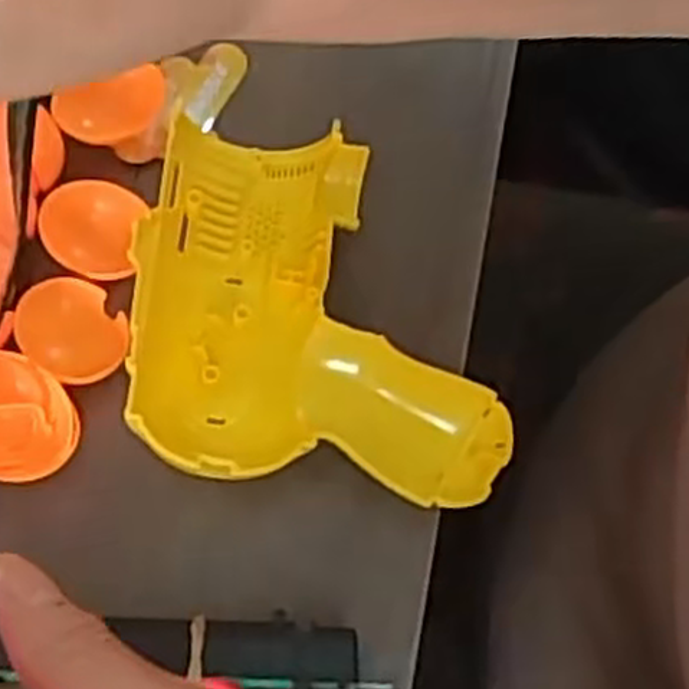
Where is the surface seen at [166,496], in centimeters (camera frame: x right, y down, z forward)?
(-5.8, 4.9, 35.4)

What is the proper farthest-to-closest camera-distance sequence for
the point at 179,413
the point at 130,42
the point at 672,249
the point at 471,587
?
1. the point at 672,249
2. the point at 471,587
3. the point at 179,413
4. the point at 130,42

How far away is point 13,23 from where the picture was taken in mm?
229

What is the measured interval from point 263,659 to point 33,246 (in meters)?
0.163

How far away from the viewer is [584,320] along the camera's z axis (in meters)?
0.513

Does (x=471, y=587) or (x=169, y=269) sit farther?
(x=471, y=587)

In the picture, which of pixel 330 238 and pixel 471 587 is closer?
pixel 330 238

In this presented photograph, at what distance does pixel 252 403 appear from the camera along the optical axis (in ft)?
1.177

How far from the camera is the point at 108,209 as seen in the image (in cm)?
38.3

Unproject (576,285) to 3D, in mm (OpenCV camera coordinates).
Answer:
(112, -29, 527)

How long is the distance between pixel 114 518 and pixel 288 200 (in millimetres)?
129

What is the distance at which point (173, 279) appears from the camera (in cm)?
36.4

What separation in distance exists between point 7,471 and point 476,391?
15.3 centimetres

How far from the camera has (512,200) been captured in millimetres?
569

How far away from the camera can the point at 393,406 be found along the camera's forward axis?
36.2 centimetres

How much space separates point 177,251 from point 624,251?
0.836 ft

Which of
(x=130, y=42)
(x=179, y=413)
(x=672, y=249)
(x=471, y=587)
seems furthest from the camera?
(x=672, y=249)

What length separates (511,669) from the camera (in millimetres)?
426

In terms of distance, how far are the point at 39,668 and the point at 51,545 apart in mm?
123

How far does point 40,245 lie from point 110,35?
5.78 inches

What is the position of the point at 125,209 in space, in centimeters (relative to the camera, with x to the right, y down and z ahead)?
(-7.9, -4.9, 38.4)

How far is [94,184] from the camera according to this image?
1.253ft

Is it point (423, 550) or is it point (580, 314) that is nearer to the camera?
point (423, 550)
